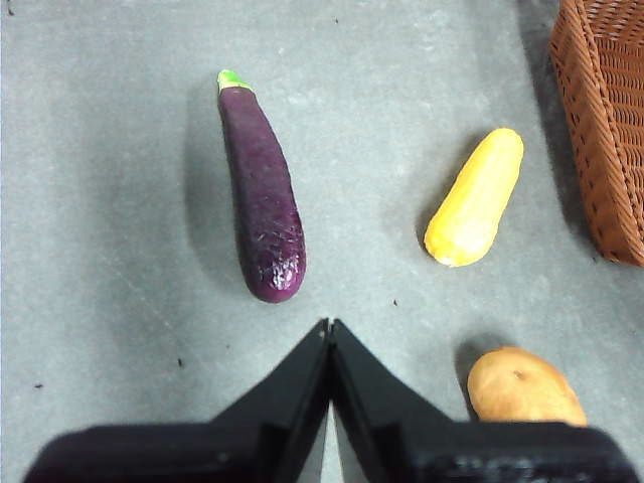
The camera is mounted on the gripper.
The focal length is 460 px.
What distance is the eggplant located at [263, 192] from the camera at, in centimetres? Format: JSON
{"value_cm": 28}
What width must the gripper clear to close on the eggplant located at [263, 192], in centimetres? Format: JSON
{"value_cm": 4}
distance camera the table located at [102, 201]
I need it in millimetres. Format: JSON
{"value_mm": 289}
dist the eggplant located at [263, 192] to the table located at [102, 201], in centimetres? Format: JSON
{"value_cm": 10}
